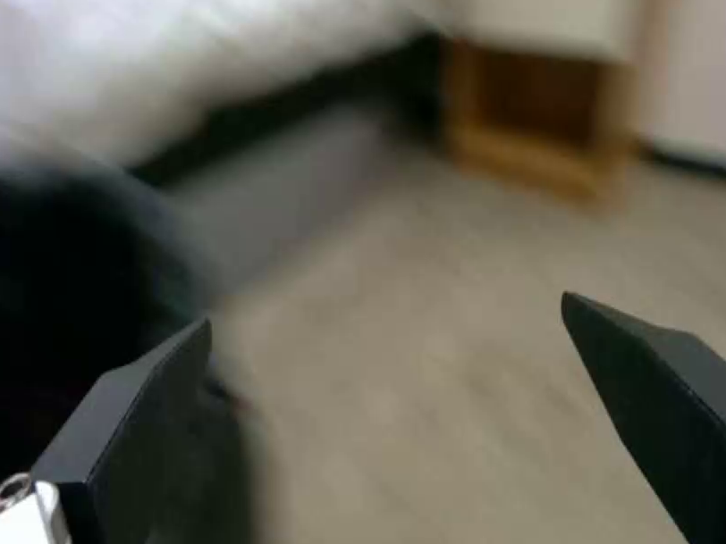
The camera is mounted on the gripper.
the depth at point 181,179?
Depth: 722 mm.
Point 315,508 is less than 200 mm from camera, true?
no
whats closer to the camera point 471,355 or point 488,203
Point 471,355, it seems.
